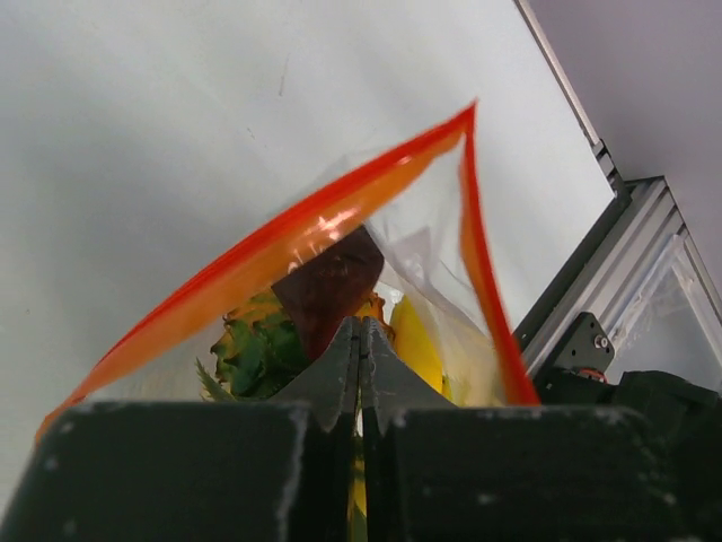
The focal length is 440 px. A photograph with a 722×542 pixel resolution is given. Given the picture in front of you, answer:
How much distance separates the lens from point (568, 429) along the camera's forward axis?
0.033 m

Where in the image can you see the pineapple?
(256, 353)

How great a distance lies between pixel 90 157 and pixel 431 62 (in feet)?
0.908

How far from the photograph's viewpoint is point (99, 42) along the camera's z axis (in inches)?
10.45

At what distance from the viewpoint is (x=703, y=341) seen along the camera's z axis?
0.584m

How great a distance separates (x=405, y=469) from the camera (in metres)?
0.032

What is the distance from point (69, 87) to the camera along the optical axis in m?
0.258

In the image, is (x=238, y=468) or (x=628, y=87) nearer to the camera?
(x=238, y=468)

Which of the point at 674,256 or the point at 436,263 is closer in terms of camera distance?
the point at 436,263

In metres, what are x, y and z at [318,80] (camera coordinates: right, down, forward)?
(-0.033, -0.141, 0.333)

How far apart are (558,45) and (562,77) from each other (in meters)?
0.032

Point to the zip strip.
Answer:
(283, 252)

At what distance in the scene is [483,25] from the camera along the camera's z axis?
0.412 metres

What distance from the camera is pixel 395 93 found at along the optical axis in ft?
1.197

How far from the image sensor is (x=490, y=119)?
1.363ft

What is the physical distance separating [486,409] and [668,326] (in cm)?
63.4

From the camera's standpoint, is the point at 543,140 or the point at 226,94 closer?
the point at 226,94

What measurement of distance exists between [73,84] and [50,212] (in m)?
0.077

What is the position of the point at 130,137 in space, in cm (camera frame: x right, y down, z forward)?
(-14.4, -8.1, 27.3)
